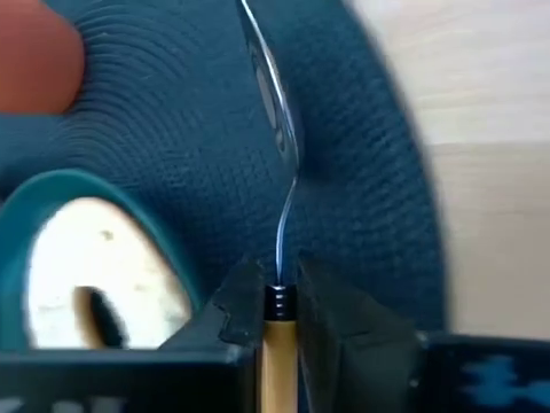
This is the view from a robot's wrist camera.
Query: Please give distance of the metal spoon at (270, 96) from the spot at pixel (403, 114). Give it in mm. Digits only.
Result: 42
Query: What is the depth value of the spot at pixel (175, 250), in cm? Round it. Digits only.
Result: 13
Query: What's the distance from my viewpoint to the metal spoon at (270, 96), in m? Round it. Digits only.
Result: 0.12
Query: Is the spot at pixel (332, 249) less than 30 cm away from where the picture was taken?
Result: Yep
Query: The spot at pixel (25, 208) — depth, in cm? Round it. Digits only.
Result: 18
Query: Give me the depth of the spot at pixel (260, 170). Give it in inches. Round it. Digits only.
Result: 5
